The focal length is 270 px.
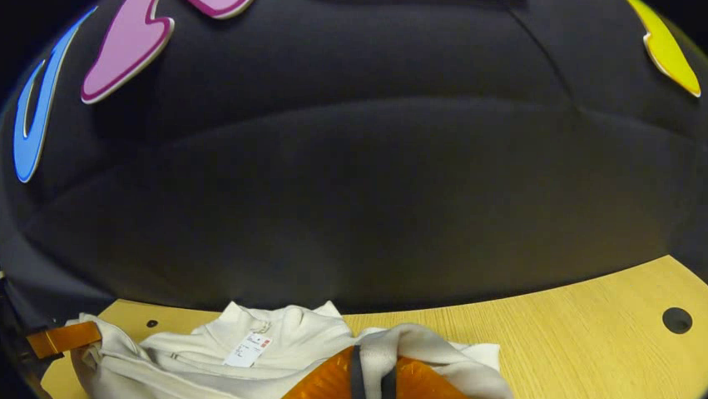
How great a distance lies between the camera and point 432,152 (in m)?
0.177

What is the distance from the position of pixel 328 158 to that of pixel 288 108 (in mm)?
49

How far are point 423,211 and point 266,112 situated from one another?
0.467 ft

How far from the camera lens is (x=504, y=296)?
0.257 m

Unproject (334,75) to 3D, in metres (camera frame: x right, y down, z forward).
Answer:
(-0.013, -0.089, 0.152)

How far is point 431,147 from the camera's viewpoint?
0.574 ft

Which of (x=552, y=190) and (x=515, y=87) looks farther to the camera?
(x=552, y=190)

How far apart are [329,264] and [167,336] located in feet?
0.931

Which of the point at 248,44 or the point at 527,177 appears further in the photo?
the point at 527,177

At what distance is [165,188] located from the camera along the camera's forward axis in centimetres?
20.6

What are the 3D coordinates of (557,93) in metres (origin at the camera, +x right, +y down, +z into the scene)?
(0.146, -0.095, 0.139)

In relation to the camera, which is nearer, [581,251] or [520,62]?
[520,62]

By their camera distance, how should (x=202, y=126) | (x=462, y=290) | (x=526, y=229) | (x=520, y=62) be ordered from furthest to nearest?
(x=462, y=290), (x=526, y=229), (x=202, y=126), (x=520, y=62)

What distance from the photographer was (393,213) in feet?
0.681

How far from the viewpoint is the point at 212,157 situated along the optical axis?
0.187 m

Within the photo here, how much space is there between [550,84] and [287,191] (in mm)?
220

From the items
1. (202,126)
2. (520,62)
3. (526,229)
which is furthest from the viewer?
(526,229)

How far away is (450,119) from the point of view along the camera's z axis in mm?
163

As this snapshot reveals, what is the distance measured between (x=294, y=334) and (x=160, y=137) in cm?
26.7

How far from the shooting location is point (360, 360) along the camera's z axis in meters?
0.104

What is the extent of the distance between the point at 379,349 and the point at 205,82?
0.722 ft

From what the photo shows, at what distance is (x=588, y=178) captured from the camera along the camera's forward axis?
168 millimetres

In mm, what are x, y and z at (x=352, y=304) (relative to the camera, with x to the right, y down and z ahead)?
(-3, 135, 283)
